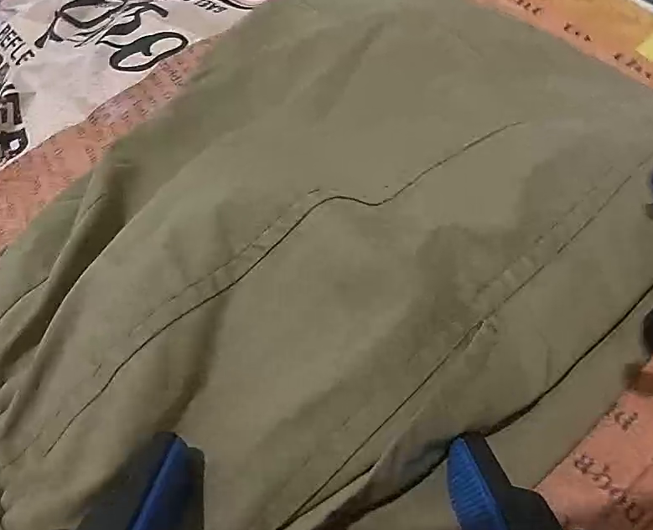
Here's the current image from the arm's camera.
- the point at x=49, y=200 observed depth: 12 inches
- distance camera to the point at x=285, y=332: 5 inches
- real distance the point at x=155, y=428 to the point at x=582, y=523: 4 inches
- true distance the point at x=83, y=86 to the point at x=285, y=332: 13 inches
- distance camera to the point at x=191, y=493: 4 inches
- the point at x=49, y=200 to the point at x=613, y=195 straight line: 12 inches
- viewer distance to the point at x=613, y=195: 6 inches
